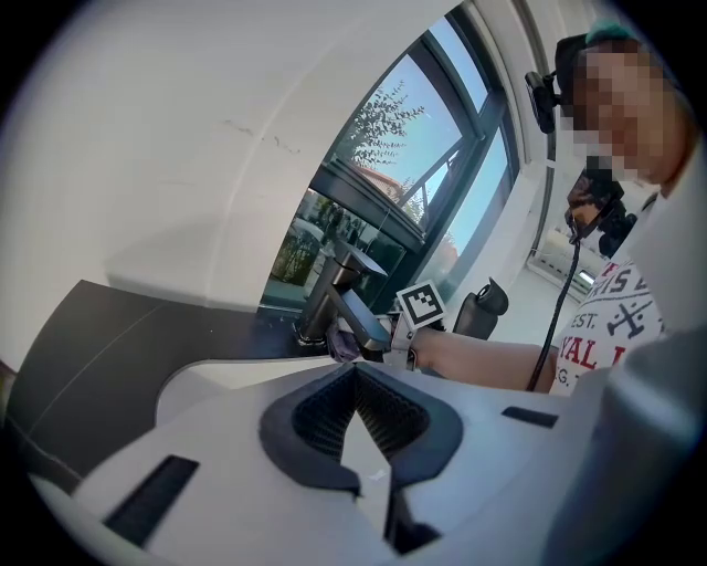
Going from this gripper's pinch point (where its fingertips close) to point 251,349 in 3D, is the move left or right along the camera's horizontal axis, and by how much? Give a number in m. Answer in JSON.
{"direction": "left", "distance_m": 0.156}

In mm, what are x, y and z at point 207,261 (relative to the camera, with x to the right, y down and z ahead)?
(-231, -32, 212)

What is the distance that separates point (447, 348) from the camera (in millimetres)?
232

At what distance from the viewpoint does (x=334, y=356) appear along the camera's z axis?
11.01 inches

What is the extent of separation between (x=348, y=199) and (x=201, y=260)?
19.98 inches

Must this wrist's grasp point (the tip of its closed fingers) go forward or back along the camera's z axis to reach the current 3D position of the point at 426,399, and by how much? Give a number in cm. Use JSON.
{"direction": "back", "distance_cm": 5.1}

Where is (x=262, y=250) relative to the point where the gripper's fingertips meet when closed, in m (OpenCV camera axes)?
(-0.160, -0.106, 0.144)

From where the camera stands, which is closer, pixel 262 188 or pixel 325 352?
pixel 262 188

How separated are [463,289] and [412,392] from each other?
175.0 centimetres

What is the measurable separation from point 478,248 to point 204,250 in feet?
6.22

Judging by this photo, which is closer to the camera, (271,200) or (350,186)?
(271,200)

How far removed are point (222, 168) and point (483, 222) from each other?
6.429ft

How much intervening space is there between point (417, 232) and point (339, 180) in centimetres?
50.8

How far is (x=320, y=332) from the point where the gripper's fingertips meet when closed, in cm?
18.7

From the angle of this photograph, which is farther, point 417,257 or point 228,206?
point 417,257

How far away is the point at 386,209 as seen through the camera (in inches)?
26.19

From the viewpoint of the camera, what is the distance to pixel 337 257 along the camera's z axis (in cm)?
24.9

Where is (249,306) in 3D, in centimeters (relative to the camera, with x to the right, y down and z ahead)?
(-20.2, 4.8, 29.0)

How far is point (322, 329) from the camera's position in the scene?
0.28 metres

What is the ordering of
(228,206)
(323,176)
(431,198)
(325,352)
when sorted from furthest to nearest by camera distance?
(431,198)
(323,176)
(325,352)
(228,206)

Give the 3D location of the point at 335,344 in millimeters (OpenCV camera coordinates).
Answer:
(-32, 109, 279)

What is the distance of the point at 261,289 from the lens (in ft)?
0.94

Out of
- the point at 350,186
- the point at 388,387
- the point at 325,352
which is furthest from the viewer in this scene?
the point at 350,186

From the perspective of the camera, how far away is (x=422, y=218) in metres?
0.89

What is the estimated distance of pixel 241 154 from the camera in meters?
0.17

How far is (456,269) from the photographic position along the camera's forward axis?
151.8 centimetres

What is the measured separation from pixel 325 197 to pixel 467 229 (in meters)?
1.37
